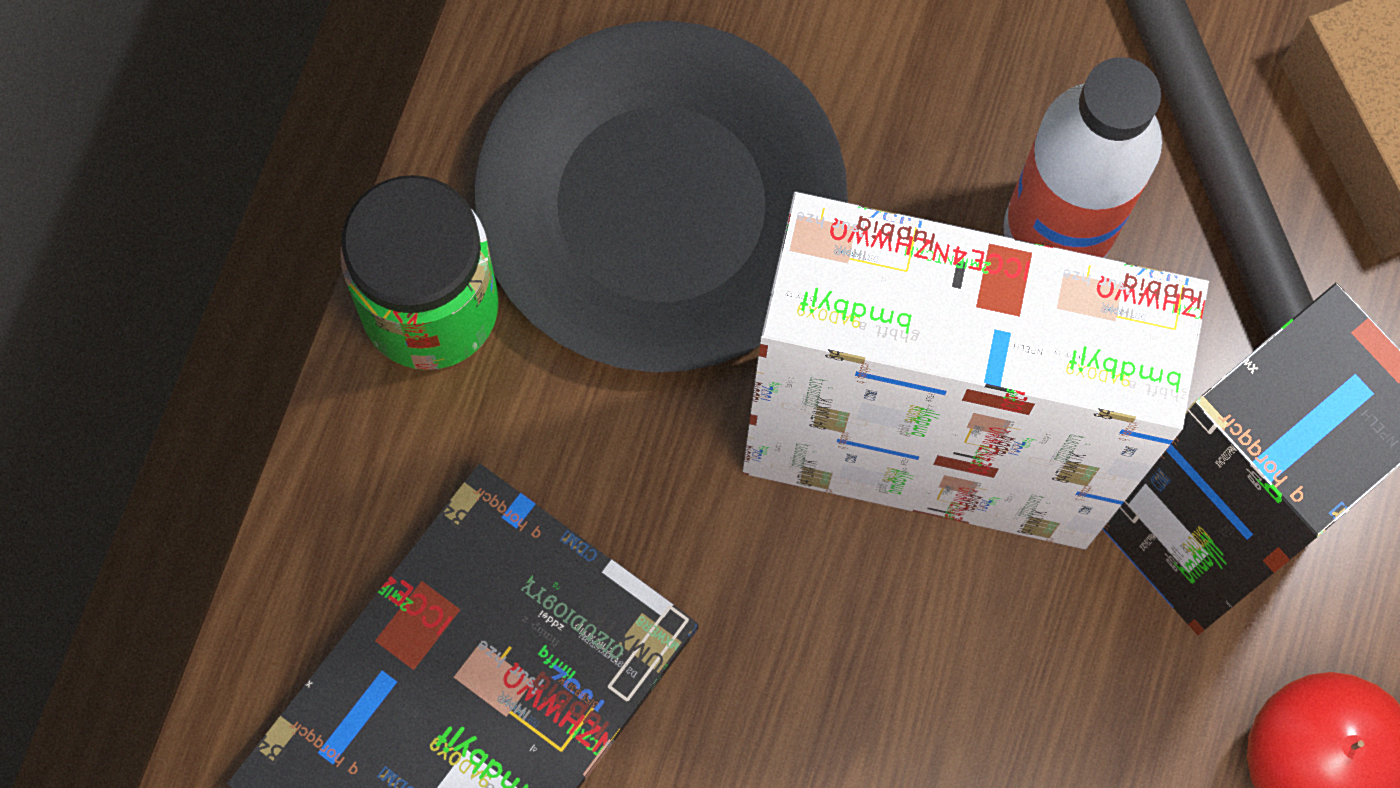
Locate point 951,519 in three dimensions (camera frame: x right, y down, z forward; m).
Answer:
(0.110, 0.055, 1.081)

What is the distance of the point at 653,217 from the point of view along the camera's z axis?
1.113m

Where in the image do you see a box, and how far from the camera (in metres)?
[1267,460], 0.881 metres

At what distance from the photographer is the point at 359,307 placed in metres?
1.040

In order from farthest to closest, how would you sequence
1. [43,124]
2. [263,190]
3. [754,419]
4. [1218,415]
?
[263,190] > [43,124] > [754,419] > [1218,415]

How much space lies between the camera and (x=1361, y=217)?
3.678ft

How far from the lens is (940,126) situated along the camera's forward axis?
1131 millimetres

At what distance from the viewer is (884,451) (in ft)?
3.273

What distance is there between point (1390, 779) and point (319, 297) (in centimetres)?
96.2

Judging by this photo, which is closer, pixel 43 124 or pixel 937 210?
pixel 937 210

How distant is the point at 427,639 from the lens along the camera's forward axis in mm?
1050

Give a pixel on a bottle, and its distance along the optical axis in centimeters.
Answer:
(1089,161), 99.1 centimeters

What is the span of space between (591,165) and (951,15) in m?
0.182

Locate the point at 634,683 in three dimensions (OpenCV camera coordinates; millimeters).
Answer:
(-28, 122, 1047)

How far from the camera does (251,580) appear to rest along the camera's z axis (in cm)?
107.1

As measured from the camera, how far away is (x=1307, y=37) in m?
1.102

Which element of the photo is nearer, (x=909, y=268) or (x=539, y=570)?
(x=909, y=268)

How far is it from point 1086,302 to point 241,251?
991mm

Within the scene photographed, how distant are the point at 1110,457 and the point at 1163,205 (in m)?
0.225
